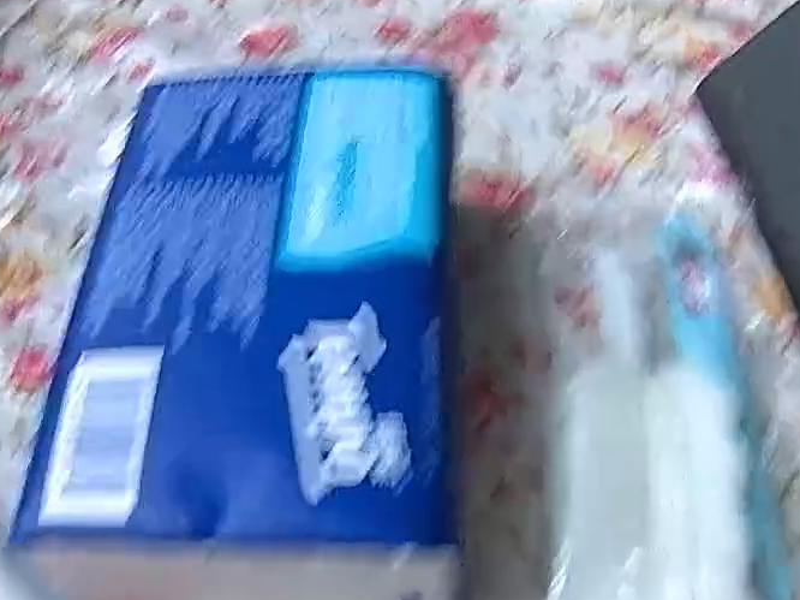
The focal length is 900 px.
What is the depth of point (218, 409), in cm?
17.8
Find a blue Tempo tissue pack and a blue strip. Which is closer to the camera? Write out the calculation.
Blue Tempo tissue pack: at (257, 340), depth ≈ 18.6 cm
Blue strip: at (708, 321), depth ≈ 24.4 cm
Compare the depths: 18.6 < 24.4
Answer: blue Tempo tissue pack
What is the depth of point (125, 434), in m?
0.176
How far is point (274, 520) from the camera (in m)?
0.166
